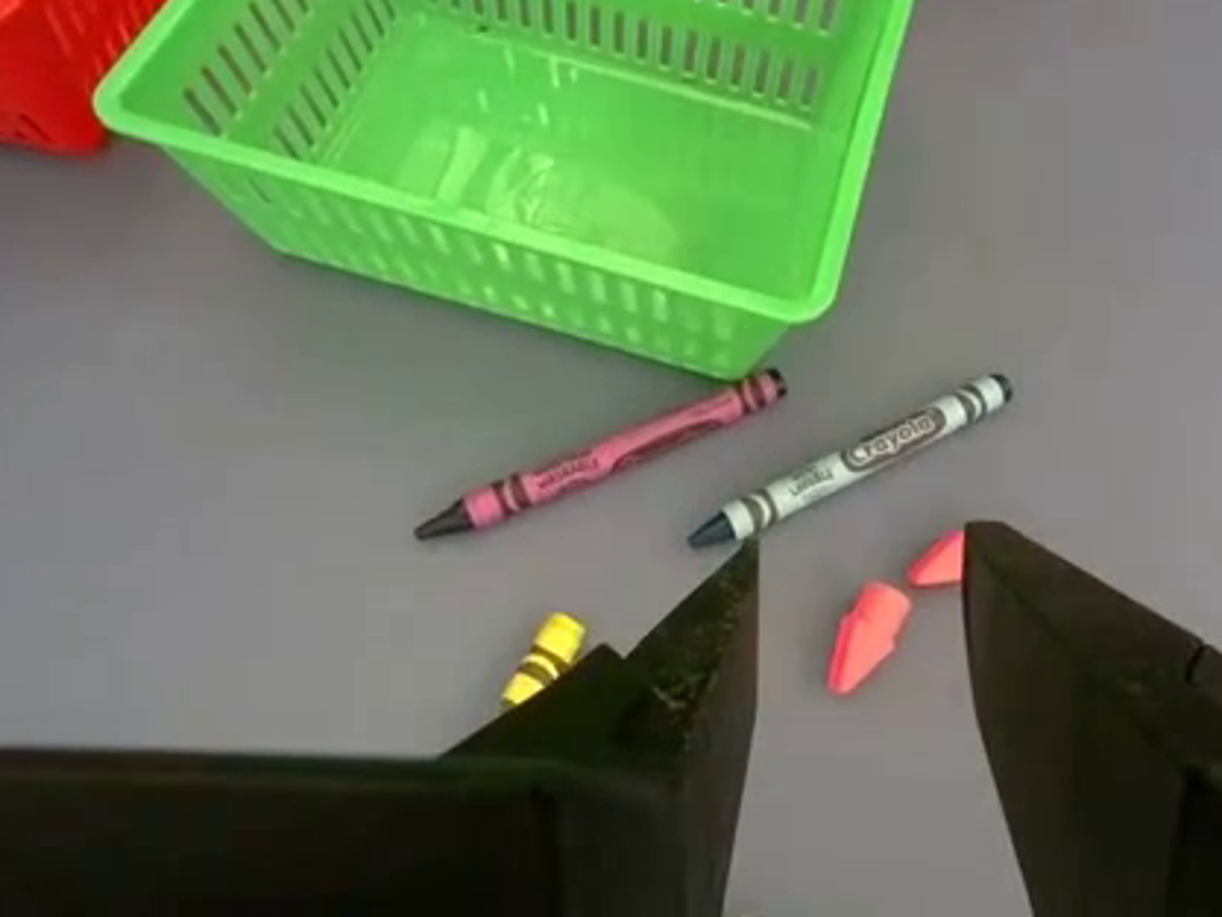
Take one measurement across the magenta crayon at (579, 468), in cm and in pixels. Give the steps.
Actual size ≈ 9.1 cm
Edge pixels: (417, 534), (784, 385)
Size in pixels = √((784 − 417)² + (534 − 385)²) = 396 px
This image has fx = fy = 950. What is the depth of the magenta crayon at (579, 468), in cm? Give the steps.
Depth = focal length × actual size ÷ size in pixels = 950 × 9.1 ÷ 396 = 21.8 cm
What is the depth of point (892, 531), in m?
0.23
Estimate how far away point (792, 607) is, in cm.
21.5
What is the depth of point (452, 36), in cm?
27.4
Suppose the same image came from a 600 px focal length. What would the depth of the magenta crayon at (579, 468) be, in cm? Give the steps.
Depth = focal length × actual size ÷ size in pixels = 600 × 9.1 ÷ 396 = 13.8 cm
